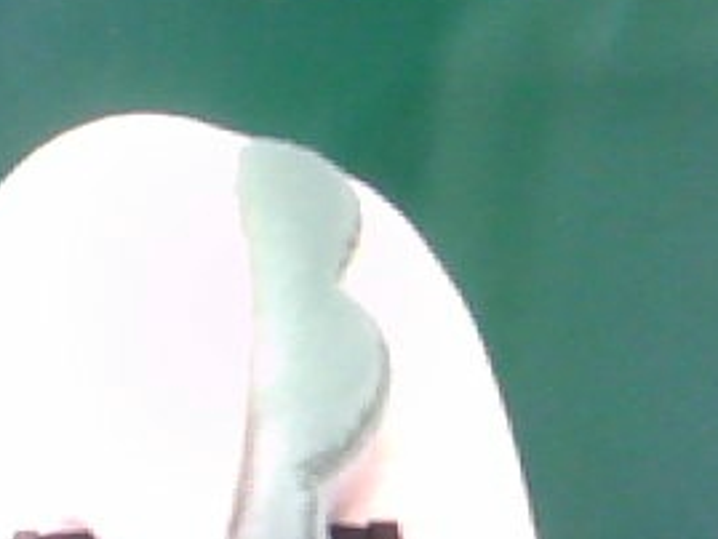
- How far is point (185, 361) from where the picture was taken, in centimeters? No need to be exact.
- about 11 cm
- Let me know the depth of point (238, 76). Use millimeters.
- about 221 mm
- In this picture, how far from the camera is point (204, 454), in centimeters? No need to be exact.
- about 10 cm
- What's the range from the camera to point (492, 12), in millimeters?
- about 232 mm
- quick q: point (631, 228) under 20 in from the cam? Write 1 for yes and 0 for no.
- 1
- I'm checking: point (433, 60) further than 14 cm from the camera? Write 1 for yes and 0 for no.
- 1
